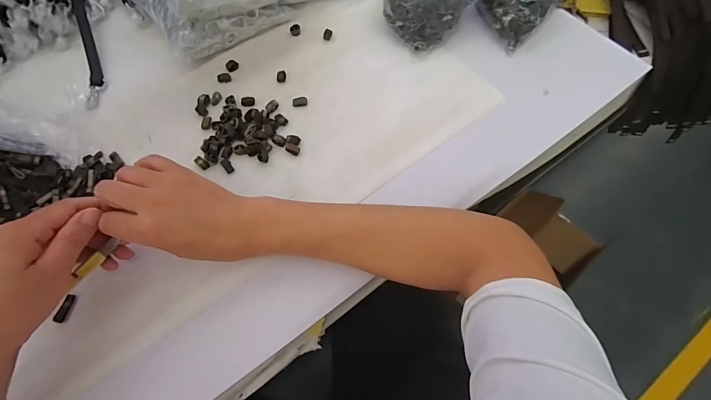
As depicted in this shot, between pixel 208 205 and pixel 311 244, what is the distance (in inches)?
4.10

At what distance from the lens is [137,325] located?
0.36 m

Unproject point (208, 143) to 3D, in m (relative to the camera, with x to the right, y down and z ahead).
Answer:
(-0.185, -0.071, 0.437)

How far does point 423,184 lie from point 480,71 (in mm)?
200

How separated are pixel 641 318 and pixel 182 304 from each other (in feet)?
4.17

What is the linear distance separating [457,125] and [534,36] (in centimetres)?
21.1

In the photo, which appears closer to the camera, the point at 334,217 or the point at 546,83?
the point at 334,217

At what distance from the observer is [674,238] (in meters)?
1.10

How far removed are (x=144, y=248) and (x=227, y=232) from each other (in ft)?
0.41

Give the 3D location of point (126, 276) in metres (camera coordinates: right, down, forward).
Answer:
(-0.248, 0.083, 0.376)

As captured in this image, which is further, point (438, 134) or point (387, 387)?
point (387, 387)

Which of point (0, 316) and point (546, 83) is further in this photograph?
point (546, 83)

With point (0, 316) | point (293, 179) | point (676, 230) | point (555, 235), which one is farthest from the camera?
point (676, 230)

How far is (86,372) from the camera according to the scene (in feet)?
1.14

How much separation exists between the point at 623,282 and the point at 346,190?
112.9cm

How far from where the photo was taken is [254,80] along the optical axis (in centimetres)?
49.5

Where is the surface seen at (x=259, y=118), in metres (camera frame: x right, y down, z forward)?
(-0.126, -0.107, 0.457)

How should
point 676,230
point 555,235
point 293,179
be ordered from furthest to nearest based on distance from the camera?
point 676,230 > point 555,235 > point 293,179

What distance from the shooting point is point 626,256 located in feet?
3.72

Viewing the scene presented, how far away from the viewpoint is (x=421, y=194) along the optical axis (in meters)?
0.42

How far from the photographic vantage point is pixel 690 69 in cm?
53.4

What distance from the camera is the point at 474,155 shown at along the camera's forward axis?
1.453ft

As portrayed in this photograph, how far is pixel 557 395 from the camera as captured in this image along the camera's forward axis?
0.20 meters
